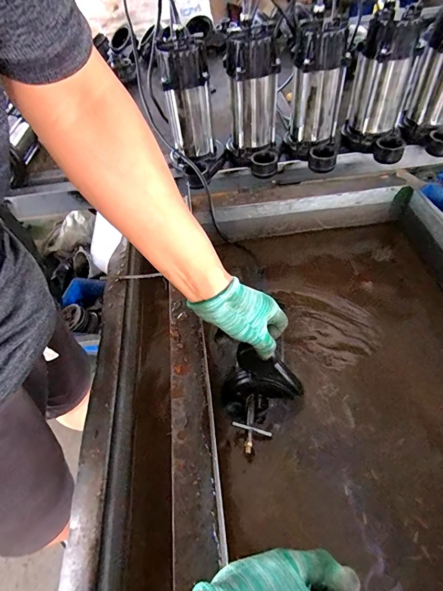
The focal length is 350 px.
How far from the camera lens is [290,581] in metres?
0.248

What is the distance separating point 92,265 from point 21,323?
3.674ft

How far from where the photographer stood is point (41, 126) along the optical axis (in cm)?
32.6

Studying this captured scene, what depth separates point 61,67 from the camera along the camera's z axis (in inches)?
11.54

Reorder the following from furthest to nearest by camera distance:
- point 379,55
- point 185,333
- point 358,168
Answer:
point 358,168 > point 379,55 > point 185,333

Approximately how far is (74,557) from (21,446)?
0.593ft

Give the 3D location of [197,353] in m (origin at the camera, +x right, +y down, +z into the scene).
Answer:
(-0.032, 0.077, 0.463)

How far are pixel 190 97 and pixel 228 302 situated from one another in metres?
0.456

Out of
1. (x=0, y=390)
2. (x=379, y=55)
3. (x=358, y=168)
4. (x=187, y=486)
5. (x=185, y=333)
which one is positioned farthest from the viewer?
(x=358, y=168)

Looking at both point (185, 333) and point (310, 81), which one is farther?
point (310, 81)

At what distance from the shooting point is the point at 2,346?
385 millimetres

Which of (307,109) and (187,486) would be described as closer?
(187,486)

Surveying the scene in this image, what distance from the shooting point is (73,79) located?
31.0 cm

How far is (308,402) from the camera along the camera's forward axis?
1.975 ft

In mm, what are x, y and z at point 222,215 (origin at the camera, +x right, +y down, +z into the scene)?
(3, -157, 681)

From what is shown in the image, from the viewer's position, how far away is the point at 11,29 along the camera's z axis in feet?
0.823

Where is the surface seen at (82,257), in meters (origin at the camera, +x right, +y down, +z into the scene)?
(-0.603, -0.162, 1.501)

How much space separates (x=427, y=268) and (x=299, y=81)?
16.97 inches

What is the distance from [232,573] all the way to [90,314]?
1.279 metres

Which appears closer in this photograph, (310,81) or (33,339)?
(33,339)

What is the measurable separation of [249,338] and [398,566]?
0.355 metres

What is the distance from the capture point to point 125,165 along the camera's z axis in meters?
0.349

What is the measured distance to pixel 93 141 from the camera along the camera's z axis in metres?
0.337
